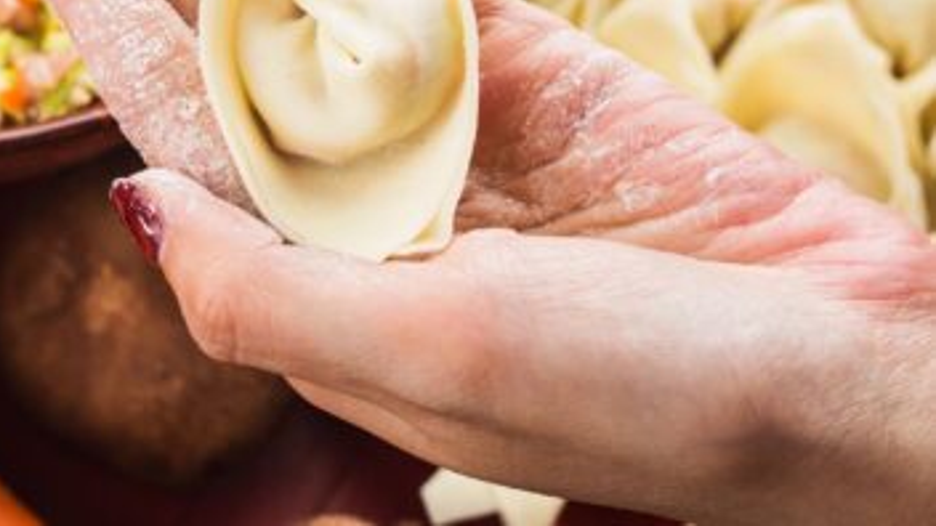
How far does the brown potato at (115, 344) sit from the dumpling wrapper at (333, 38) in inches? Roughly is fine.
7
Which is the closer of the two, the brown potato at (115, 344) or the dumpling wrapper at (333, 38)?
dumpling wrapper
